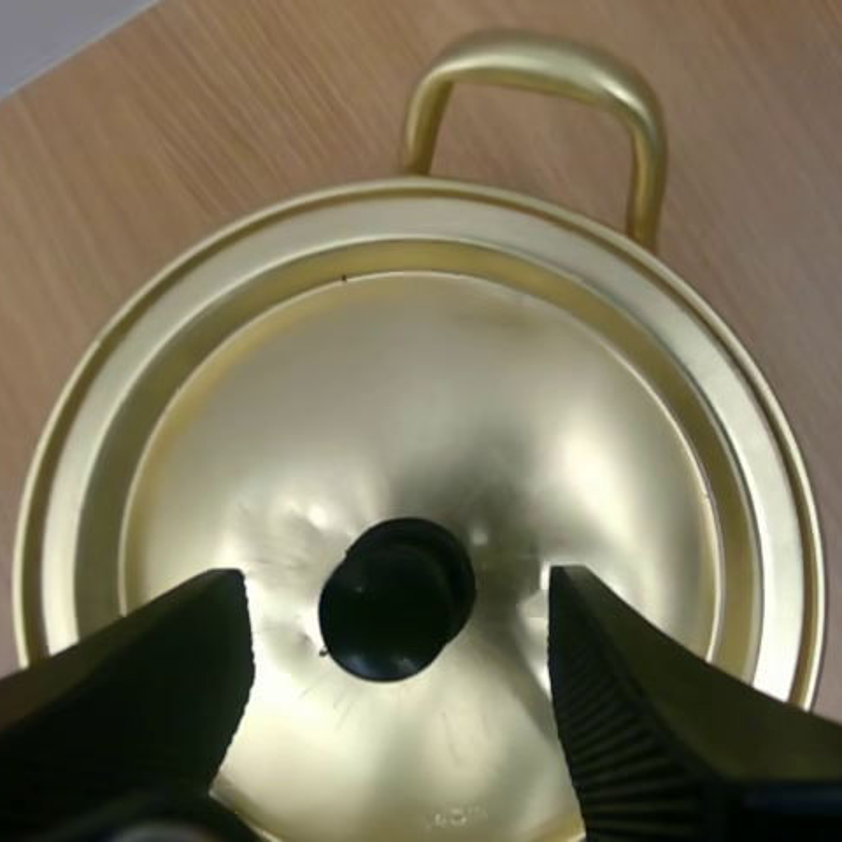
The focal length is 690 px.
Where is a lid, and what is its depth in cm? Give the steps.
Position in the image: (456, 358)
Opposite edges: (245, 219), (564, 764)
Size in the image = sqrt((564 - 245)**2 + (764 - 219)**2) = 631 px
Physical size ~ 13.3 cm
Depth = focal length * physical size / size in the image = 690 * 13.3 / 631 = 14.5 cm
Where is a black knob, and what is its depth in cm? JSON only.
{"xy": [399, 597], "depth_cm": 11.3}
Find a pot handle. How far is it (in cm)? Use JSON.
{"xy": [513, 60], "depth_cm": 11.8}
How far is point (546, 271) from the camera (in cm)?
14.2
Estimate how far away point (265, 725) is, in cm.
14.5
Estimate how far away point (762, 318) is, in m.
0.205
